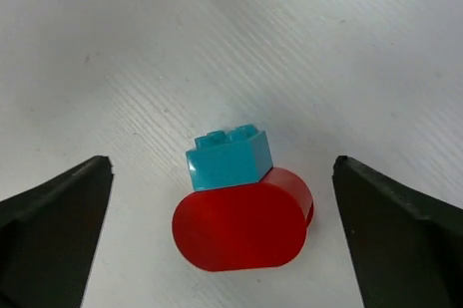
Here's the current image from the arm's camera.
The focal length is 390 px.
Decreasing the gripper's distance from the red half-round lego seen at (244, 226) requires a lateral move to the right.
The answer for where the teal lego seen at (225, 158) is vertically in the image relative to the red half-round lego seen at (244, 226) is up.
